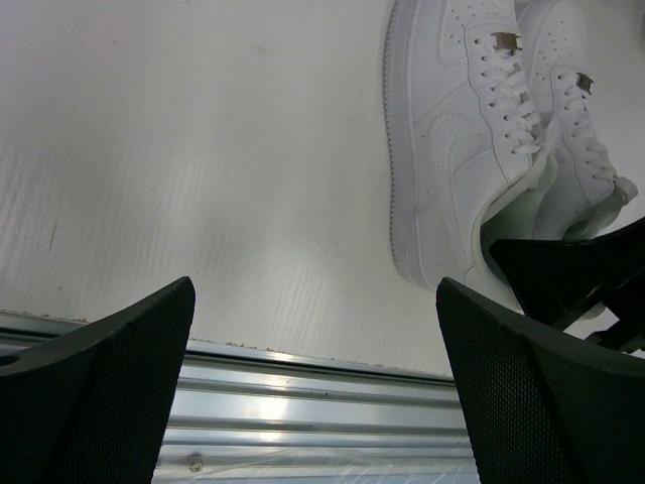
measured distance the surface at (103, 54) to the surface at (360, 216) (mm) = 214
depth of the surface at (472, 123) (mm) = 277
measured depth of the surface at (110, 169) (mm) = 255
